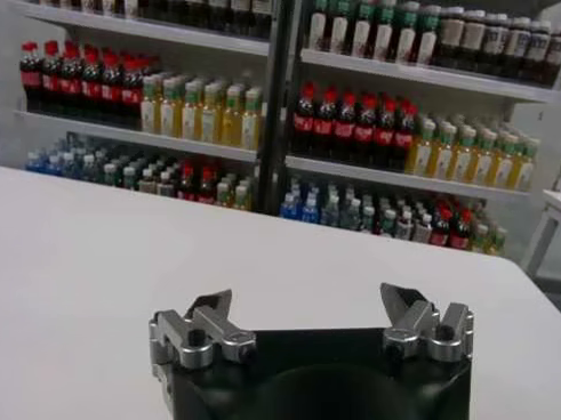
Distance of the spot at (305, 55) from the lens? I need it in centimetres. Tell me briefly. In this image, the depth of the spot at (305, 55) is roughly 122.2 cm.
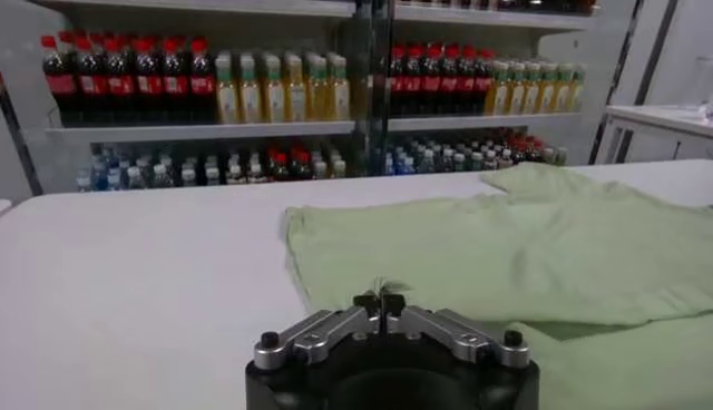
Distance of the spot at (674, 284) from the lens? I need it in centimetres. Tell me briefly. In this image, the depth of the spot at (674, 284) is roughly 34.8 cm.
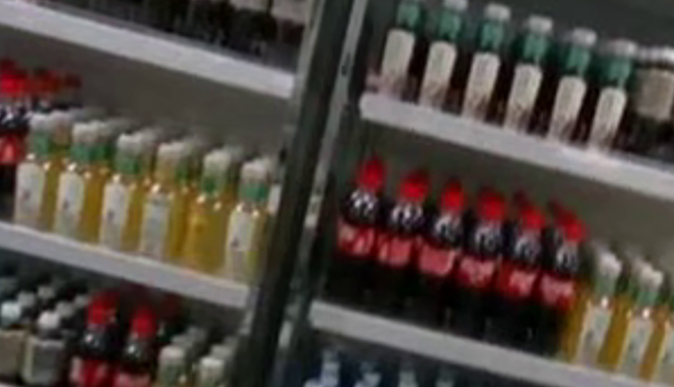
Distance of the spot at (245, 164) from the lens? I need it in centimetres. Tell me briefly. In this image, the depth of the spot at (245, 164) is roughly 132.8 cm.
